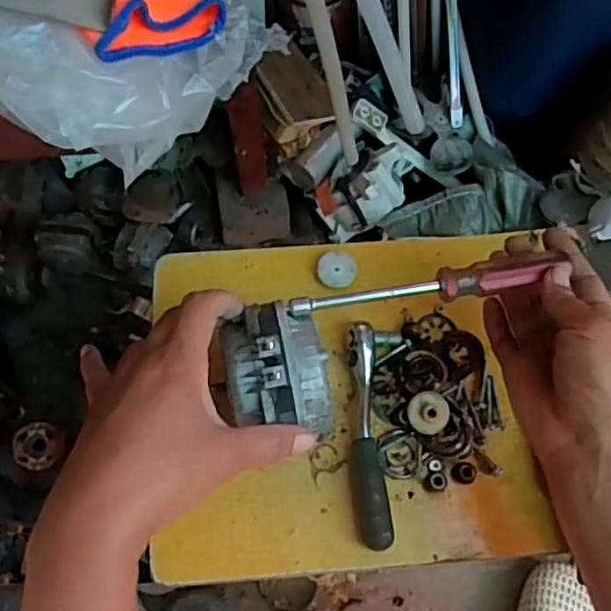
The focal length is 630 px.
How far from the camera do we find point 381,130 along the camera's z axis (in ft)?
3.00

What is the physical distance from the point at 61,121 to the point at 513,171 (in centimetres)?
78.8

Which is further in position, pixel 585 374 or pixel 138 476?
pixel 585 374

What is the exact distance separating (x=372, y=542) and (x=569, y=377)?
0.16 metres

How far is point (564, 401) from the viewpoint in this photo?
13.36 inches

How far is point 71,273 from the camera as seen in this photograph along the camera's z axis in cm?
94.7

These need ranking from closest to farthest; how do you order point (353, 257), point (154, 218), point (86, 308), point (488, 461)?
point (488, 461), point (353, 257), point (154, 218), point (86, 308)

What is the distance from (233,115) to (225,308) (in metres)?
0.50

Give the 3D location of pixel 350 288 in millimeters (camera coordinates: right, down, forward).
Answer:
(34, -13, 473)

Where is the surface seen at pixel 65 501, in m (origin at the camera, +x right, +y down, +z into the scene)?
(-0.106, 0.086, 0.278)

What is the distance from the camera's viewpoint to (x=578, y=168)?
0.89 meters

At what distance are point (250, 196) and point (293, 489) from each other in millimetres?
588

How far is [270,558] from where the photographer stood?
408mm

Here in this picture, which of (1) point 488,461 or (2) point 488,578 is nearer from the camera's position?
(1) point 488,461

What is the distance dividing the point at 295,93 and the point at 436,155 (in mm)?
236

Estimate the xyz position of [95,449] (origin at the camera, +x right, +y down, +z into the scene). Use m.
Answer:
(-0.098, 0.067, 0.294)

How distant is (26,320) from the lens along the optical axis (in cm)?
91.5

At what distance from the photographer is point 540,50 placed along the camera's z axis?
843mm

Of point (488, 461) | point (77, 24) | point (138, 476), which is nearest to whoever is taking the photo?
point (77, 24)

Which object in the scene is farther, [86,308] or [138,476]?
[86,308]

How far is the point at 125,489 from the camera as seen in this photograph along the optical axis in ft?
0.92

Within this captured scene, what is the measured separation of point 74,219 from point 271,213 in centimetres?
28.7

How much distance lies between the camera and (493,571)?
0.81 metres
